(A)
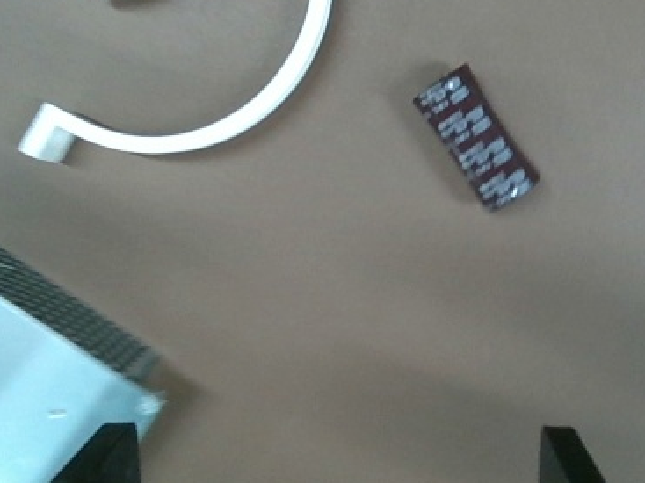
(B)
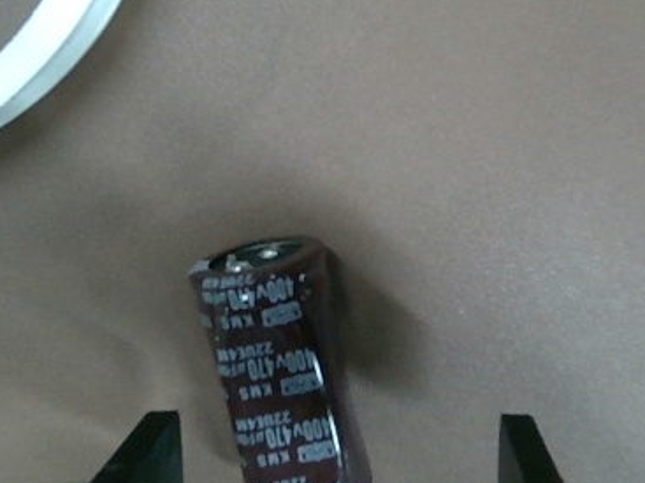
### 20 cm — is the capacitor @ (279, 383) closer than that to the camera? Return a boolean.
true

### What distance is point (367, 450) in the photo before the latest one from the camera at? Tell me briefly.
Close to 34.8 cm.

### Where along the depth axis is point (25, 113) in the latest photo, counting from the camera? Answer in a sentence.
Point (25, 113) in the latest photo sits about 15.6 cm away.

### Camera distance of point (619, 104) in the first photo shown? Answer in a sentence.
It's roughly 30.4 cm from the lens.

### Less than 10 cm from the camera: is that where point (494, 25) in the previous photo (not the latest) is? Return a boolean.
false

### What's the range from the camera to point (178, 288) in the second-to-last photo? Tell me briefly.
Estimated at 34.1 cm.

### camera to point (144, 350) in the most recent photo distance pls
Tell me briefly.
17.1 cm or so.

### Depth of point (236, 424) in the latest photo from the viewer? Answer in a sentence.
I'd say 15.4 cm.

